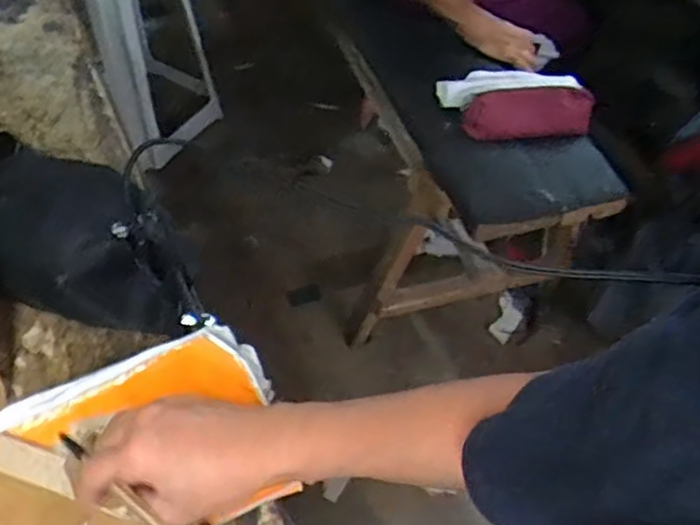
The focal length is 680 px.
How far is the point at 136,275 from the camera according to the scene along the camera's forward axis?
0.575 meters

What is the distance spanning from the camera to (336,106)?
2.030m

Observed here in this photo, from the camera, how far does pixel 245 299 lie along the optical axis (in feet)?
4.636

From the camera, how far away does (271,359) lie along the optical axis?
1.473 metres

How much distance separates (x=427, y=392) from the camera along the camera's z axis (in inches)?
17.51

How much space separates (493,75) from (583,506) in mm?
1001

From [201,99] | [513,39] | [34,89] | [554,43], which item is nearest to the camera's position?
[34,89]

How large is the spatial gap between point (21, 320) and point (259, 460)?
32.4 centimetres

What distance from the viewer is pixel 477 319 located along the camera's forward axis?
1.472 metres

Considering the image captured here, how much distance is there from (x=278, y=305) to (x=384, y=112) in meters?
0.514

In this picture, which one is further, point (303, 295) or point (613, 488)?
point (303, 295)

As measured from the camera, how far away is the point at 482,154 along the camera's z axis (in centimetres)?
112.4

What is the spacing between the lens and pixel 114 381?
50.2cm

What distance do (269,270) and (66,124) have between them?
0.769m

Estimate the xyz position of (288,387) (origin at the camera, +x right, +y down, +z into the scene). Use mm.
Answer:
(-134, 273, 1488)

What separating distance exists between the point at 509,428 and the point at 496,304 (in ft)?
3.681

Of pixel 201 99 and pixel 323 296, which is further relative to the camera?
pixel 201 99

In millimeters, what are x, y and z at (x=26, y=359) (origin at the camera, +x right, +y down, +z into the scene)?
(-273, 81, 573)

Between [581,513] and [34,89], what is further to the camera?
[34,89]

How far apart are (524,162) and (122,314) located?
2.496 ft

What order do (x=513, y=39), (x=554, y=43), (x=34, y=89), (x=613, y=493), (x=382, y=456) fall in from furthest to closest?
(x=554, y=43) → (x=513, y=39) → (x=34, y=89) → (x=382, y=456) → (x=613, y=493)

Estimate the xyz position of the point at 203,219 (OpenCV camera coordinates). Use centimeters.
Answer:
(-37.5, -11.2, 174.6)

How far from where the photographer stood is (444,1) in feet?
3.790
